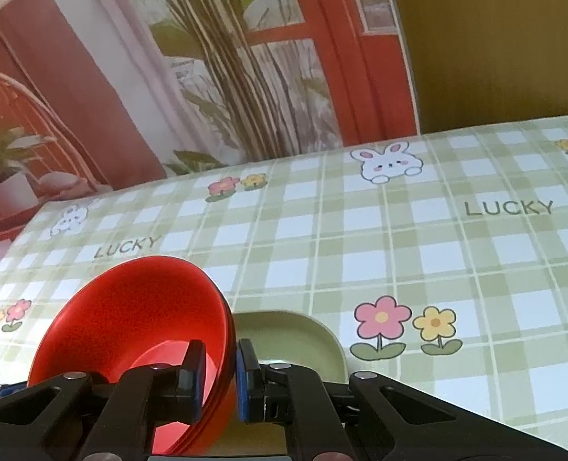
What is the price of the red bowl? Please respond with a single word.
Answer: Unknown
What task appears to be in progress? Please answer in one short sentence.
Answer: The gripper appears to be placing the red bowl onto the pale green dish or lifting it from there.
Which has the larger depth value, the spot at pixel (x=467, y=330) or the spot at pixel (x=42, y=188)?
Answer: The spot at pixel (x=42, y=188)
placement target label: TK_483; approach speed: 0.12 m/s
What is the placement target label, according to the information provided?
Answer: The placement target label is TK_483.
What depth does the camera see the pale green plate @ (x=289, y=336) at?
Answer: 269 millimetres
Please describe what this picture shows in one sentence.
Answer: A red bowl is tilted beside a pale green dish on a checked tablecloth decorated with rabbits, flowers and the word "LUCKY", with a black gripper in the foreground.
